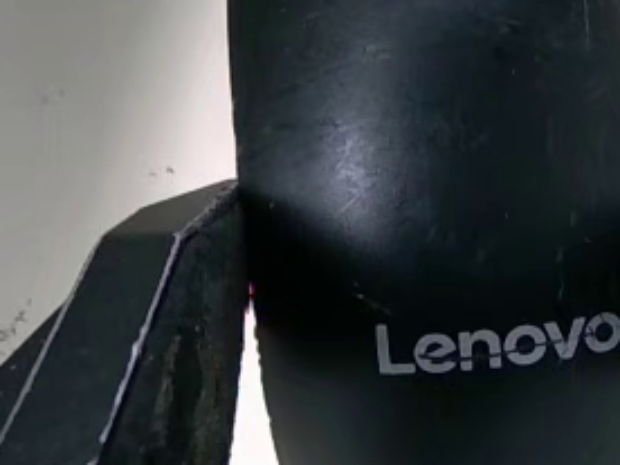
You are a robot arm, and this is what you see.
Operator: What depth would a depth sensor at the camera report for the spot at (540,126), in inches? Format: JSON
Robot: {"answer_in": 3.7}
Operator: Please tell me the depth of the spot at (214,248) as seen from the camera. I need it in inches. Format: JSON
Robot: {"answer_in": 3.6}
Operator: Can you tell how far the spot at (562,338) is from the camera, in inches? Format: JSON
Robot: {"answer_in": 3.6}
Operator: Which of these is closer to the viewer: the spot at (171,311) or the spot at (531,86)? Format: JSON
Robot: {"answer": "spot at (171,311)"}
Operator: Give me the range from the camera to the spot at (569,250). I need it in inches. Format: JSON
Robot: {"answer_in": 3.6}
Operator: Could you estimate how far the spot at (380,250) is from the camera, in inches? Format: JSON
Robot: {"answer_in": 3.6}
